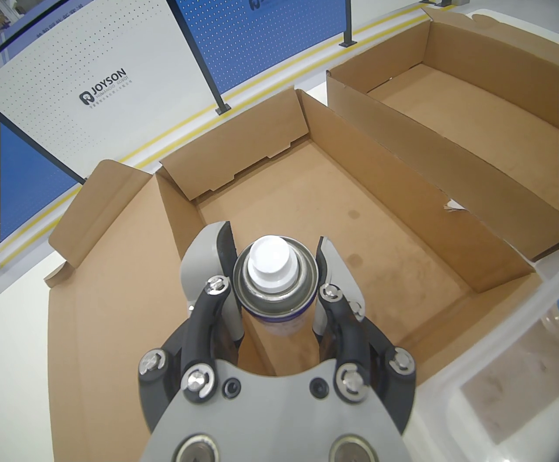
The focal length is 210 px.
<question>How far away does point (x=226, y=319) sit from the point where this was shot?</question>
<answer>9.1cm.</answer>
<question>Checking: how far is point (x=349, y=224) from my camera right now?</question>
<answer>23.9cm.</answer>
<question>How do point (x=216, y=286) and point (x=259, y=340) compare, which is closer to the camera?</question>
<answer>Point (x=216, y=286).</answer>
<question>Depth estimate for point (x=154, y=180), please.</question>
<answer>26.2cm.</answer>
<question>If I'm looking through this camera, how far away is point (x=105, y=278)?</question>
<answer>25.2cm.</answer>
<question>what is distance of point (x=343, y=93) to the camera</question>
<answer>26.8cm.</answer>
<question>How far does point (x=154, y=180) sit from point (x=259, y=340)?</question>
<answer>23.0cm.</answer>
